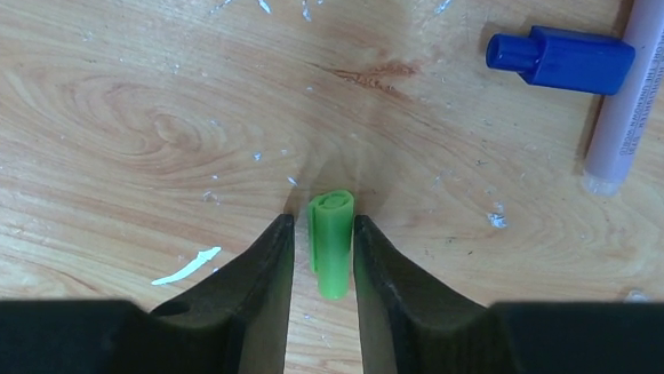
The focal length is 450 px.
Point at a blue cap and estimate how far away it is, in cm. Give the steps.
Pixel: (561, 61)
Endpoints: (487, 48), (628, 69)
Span in pixels = sqrt((628 - 487)**2 + (69 - 48)**2) = 143 px
Physical span ~ 3.5 cm
Depth = focal length * physical span / span in pixels = 450 * 3.5 / 143 = 11.0 cm
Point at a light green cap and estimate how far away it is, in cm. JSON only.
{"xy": [333, 243], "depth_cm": 14.7}
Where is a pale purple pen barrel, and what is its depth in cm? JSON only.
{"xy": [645, 42], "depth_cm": 10.8}
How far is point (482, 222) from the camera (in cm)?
15.1
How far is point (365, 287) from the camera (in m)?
0.11
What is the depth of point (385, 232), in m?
0.15
